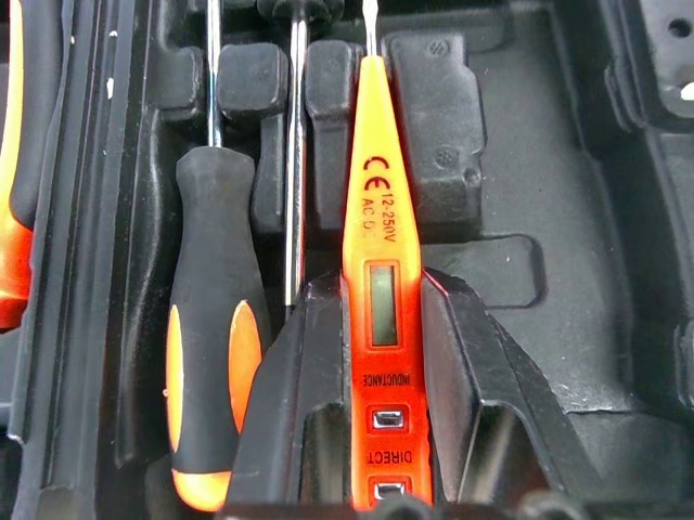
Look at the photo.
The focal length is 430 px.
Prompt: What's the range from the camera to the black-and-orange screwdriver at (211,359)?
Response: 9.1 cm.

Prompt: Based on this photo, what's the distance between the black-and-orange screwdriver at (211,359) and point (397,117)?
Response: 7.0 cm.

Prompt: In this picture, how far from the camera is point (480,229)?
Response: 11.0 cm.

